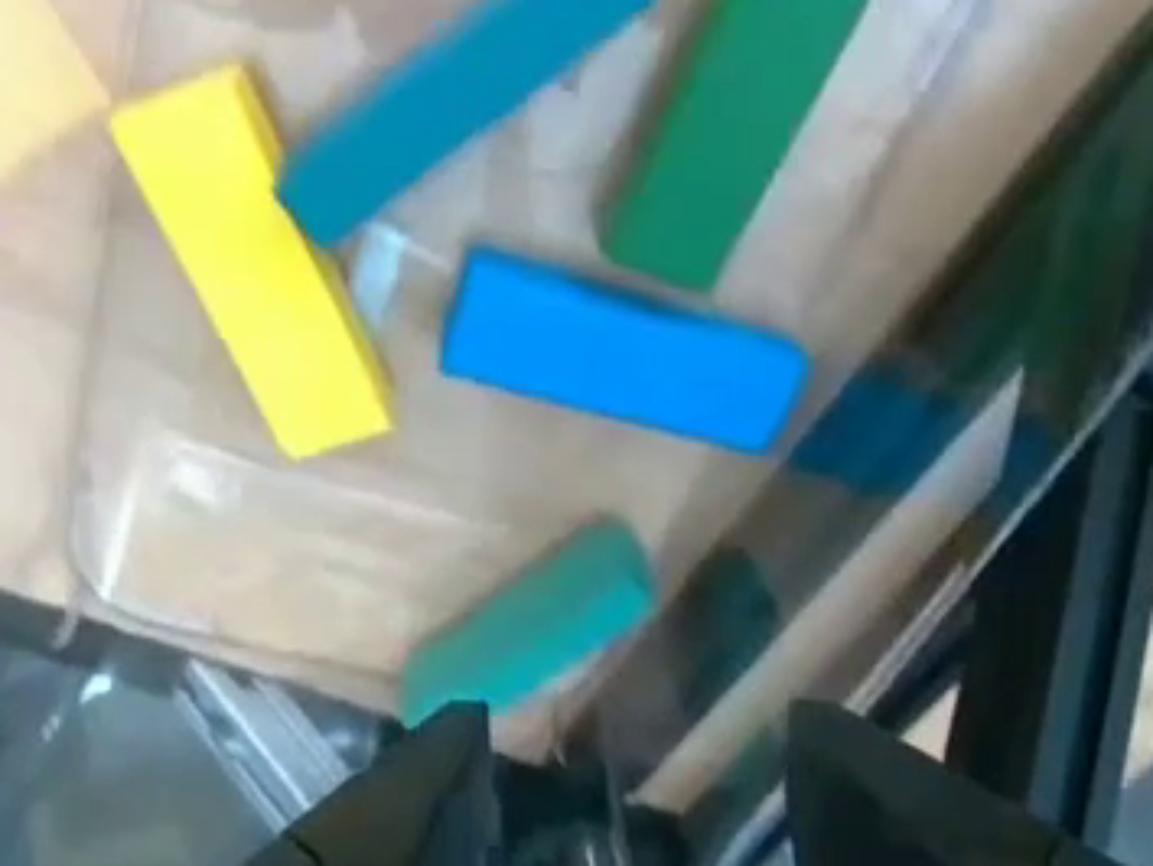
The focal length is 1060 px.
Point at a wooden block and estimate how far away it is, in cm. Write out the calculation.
Position in the image: (197, 141)
Endpoints: (173, 88), (337, 443)
Size in the image = √((337 - 173)² + (443 - 88)²) = 391 px
Real size ≈ 7.5 cm
Distance from the camera = focal length · real size / size in the image = 1060 · 7.5 / 391 = 20.3 cm
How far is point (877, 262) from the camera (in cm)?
23.0
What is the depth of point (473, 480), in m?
0.261
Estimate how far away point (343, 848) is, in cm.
7.1
